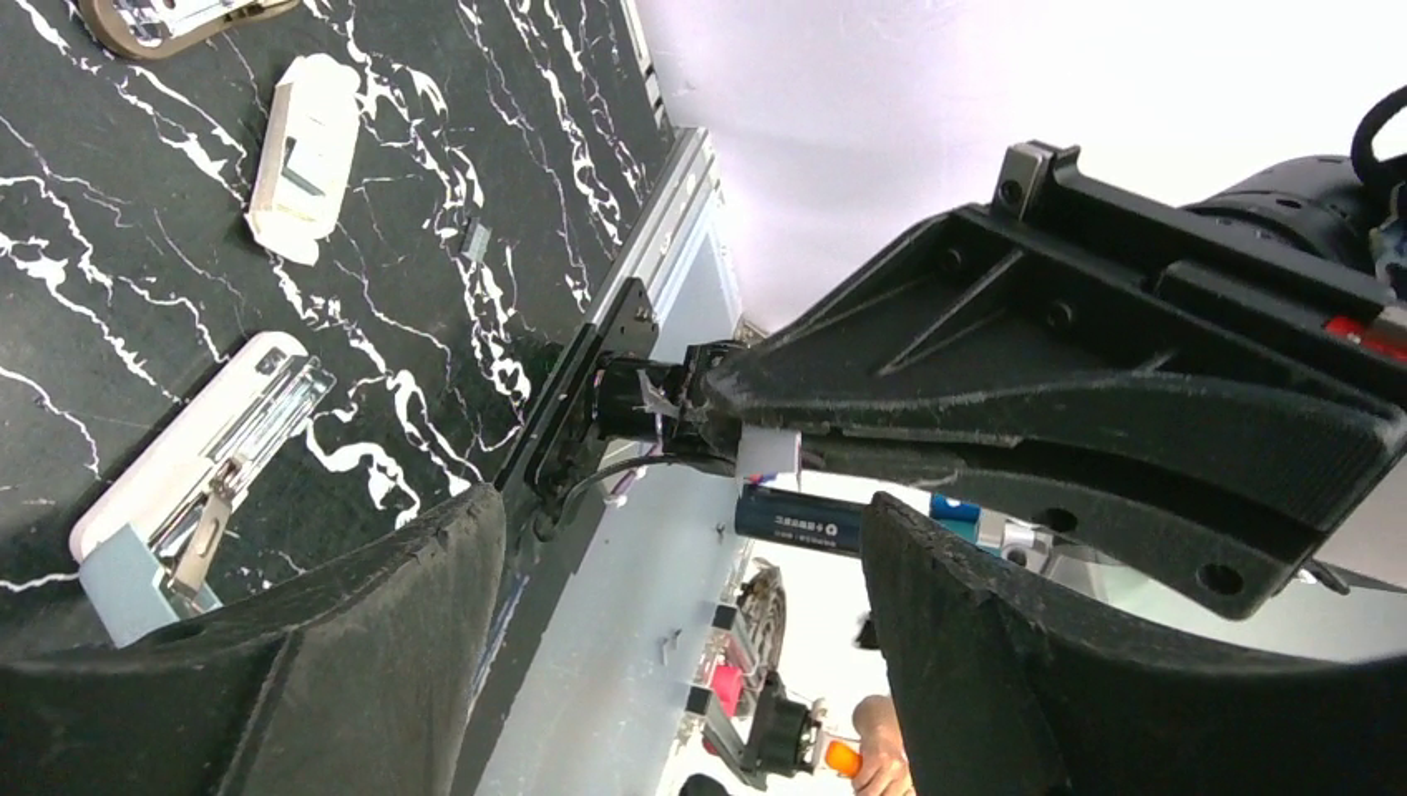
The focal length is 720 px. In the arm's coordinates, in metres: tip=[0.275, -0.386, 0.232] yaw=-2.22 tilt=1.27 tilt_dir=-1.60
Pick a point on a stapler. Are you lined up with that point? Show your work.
Stapler: pixel (143, 539)
Where the gripper would land if it went straight down: (46, 390)
Gap right in the picture ≈ 0.002 m
Gap up in the picture ≈ -0.047 m
Picture right, in the arm's axes = (cos(yaw), sin(yaw)) = (cos(-2.22), sin(-2.22)) = (-0.605, -0.797)
Picture up, in the arm's axes = (-sin(yaw), cos(yaw)) = (0.797, -0.605)
Move = gap right · picture right + gap up · picture up = 0.002 · (-0.605, -0.797) + (-0.047) · (0.797, -0.605) = (-0.039, 0.027) m
Target = tip + move = (0.275, -0.386) + (-0.039, 0.027) = (0.236, -0.359) m
Distance to move = √((-0.039)² + 0.027²) = 0.047 m
Lined up (within 0.02 m)? 0.047 ≥ 0.02, so no
